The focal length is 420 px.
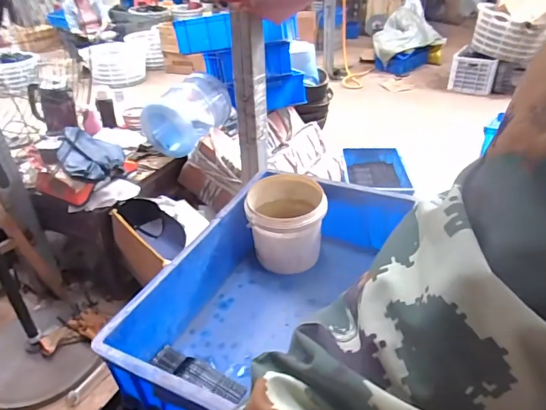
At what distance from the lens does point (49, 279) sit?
1809 millimetres

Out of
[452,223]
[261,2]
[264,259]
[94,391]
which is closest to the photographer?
[452,223]

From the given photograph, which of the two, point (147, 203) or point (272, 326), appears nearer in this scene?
point (272, 326)

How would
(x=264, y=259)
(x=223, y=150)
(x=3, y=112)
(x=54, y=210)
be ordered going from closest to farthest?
(x=264, y=259) < (x=54, y=210) < (x=223, y=150) < (x=3, y=112)

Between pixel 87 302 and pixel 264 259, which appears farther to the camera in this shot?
pixel 87 302

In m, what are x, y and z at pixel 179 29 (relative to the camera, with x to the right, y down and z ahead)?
(-0.454, -0.854, 2.041)

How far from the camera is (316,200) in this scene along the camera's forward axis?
2.945 ft

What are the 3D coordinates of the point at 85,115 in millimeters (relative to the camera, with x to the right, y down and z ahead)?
(-966, -462, 2159)

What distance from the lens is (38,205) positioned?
1.641 meters

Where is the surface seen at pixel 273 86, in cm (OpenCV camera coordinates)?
(0.4, -58.3, 205.3)

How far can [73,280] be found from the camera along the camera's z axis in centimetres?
204.7

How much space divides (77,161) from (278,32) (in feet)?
3.383

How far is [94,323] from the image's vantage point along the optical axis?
5.269ft

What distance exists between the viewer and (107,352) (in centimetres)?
56.0

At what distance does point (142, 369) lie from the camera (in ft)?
1.751

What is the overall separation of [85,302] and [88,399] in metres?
0.452

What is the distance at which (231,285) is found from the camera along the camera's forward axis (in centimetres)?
86.0

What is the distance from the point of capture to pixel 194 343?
0.741m

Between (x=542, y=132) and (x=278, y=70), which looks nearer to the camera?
(x=542, y=132)

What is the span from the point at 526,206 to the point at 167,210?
64.60 inches

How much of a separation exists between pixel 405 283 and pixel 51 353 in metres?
1.641

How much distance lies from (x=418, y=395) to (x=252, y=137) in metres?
1.400

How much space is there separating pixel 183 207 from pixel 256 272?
97.6 centimetres
